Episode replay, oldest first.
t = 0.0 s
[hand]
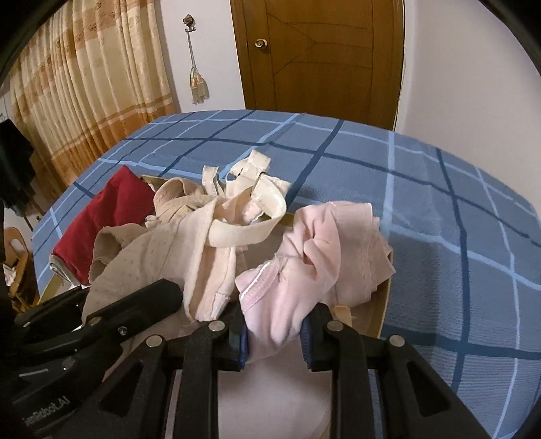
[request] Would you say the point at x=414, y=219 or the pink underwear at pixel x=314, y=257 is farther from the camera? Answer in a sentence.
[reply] It would be the point at x=414, y=219.
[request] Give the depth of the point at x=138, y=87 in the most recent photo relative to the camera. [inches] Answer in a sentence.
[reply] The camera is 31.7 inches from the point at x=138, y=87 in the most recent photo.
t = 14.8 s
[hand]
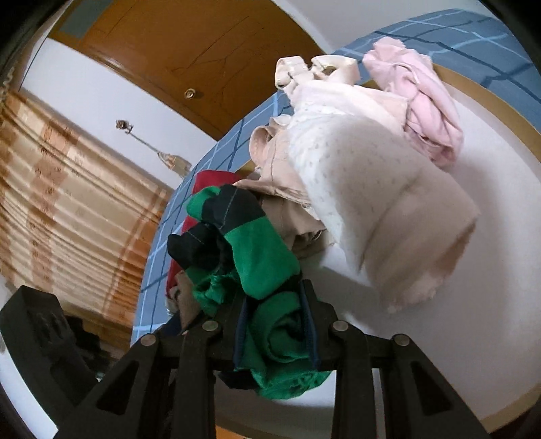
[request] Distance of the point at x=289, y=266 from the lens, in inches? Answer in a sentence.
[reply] I'd say 3.8 inches.
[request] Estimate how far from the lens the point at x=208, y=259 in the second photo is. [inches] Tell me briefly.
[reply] Looks like 4.1 inches.
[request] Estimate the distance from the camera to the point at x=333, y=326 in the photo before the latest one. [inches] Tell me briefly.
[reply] 3.1 inches from the camera.
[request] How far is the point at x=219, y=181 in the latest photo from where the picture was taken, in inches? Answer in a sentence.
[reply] It's roughly 6.9 inches from the lens.
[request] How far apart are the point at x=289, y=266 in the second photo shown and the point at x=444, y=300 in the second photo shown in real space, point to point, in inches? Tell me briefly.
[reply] Straight line: 3.1 inches.
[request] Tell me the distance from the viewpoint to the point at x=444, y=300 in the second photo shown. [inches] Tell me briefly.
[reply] 2.6 inches, roughly.
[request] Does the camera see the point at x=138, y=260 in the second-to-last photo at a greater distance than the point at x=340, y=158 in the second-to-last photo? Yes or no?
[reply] no
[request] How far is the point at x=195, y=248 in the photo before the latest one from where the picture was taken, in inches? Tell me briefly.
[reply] Somewhere near 3.9 inches.
